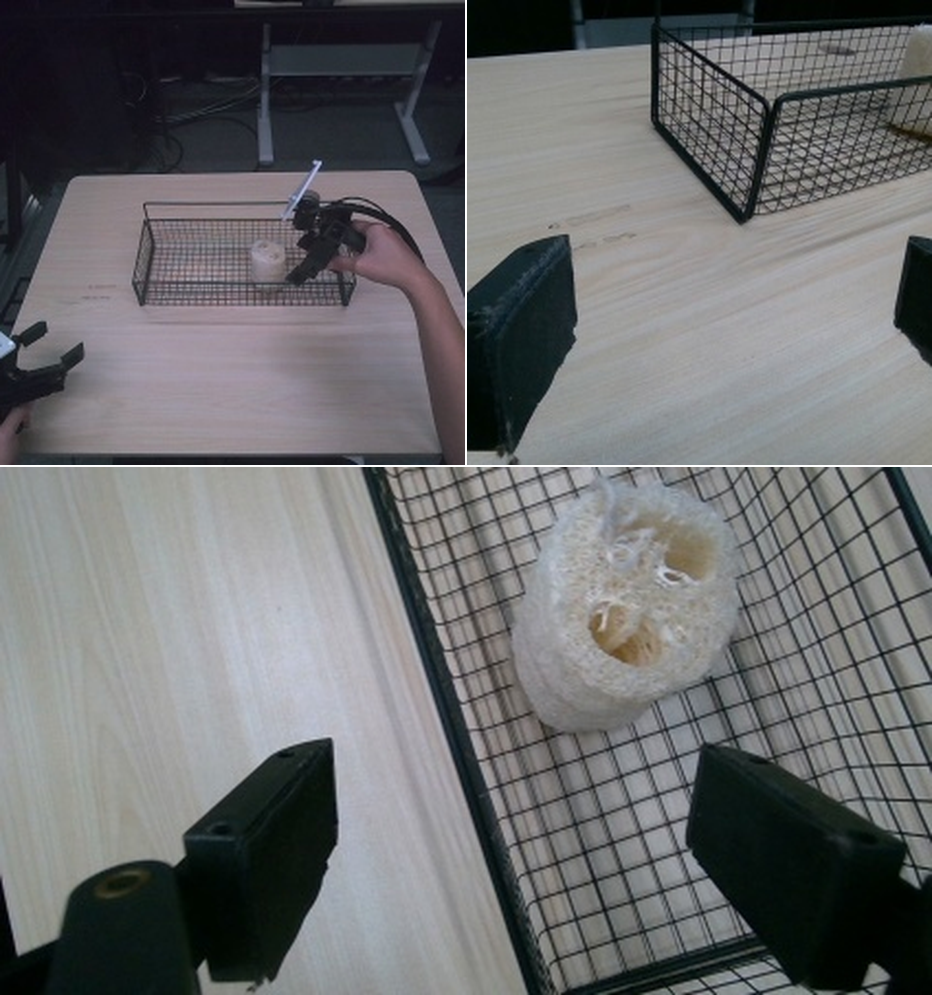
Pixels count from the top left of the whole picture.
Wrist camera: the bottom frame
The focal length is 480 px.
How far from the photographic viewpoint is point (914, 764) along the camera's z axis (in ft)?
0.649

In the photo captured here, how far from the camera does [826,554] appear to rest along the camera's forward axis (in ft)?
0.695

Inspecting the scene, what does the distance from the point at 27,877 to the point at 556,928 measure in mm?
255

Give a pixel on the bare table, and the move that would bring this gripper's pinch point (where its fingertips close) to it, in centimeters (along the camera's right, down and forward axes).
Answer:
(166, 633), offset (-15.8, -5.5, 12.5)

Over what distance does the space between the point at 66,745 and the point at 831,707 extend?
36.0 centimetres

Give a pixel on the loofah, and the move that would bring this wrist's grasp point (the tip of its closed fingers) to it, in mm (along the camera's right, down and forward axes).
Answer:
(627, 609), offset (37, -41, 24)

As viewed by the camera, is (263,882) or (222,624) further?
(222,624)

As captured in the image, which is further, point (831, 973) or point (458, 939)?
point (458, 939)

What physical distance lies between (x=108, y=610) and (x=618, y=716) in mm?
252

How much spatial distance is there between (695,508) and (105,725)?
0.890 feet

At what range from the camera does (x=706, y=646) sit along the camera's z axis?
0.138 metres

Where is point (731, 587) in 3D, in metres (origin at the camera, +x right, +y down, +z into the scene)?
(0.077, -0.042, 0.138)

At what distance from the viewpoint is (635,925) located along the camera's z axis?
205mm

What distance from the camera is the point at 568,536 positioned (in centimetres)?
13.2

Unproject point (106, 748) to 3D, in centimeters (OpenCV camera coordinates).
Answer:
(-17.7, 0.8, 23.4)

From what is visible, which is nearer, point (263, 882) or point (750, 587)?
point (263, 882)

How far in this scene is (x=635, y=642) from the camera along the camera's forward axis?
14.0cm

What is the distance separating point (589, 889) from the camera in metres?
0.208

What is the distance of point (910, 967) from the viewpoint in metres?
0.058
